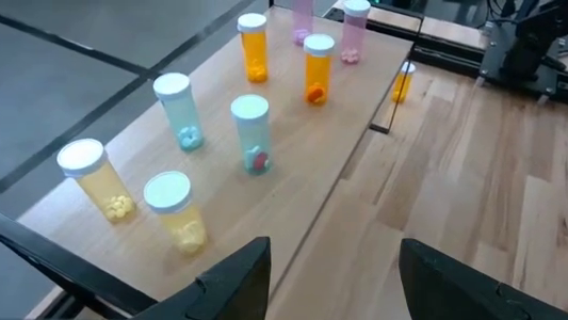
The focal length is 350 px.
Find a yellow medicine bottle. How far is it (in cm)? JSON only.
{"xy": [319, 43], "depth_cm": 29.9}
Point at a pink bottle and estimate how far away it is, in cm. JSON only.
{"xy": [354, 17], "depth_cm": 34.9}
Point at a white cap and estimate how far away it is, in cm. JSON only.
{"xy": [81, 156], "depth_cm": 21.0}
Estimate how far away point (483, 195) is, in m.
0.465
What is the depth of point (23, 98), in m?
1.831
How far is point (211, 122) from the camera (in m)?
0.323
